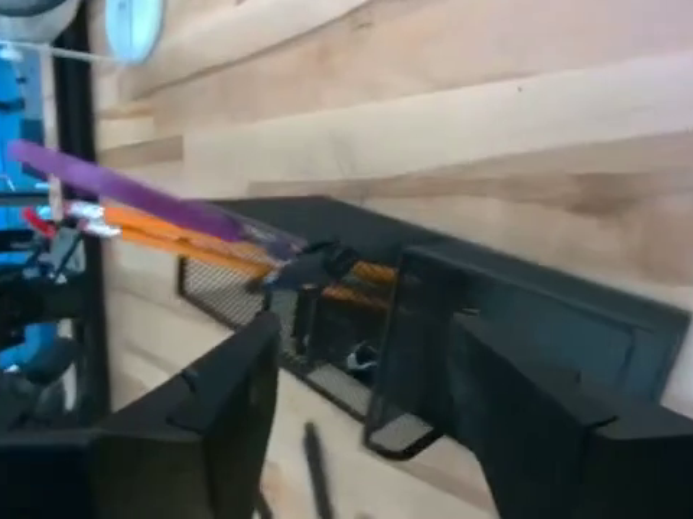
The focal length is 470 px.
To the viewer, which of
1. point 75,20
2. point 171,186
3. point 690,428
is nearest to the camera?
point 690,428

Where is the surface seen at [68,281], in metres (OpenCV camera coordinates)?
(-0.336, 0.027, 0.552)

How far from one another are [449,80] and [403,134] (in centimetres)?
3.7

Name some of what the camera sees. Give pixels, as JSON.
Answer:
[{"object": "organizer", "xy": [448, 346]}]

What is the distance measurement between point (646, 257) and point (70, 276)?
58.8 centimetres

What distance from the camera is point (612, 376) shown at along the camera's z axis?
200 millimetres

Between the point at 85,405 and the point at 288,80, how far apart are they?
0.503 metres

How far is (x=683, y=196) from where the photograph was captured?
0.181 meters

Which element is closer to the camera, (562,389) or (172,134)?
(562,389)

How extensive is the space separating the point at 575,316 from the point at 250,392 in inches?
6.95

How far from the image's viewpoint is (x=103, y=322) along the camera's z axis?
57.5cm

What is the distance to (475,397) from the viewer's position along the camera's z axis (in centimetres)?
9.6

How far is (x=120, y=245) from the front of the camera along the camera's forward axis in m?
0.528

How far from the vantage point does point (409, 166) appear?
0.260 metres

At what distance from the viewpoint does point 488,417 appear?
0.297 feet

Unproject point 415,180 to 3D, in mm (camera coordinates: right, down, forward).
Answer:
(37, -43, 258)

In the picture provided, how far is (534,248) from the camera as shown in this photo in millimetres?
220

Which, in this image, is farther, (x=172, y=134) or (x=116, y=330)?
(x=116, y=330)
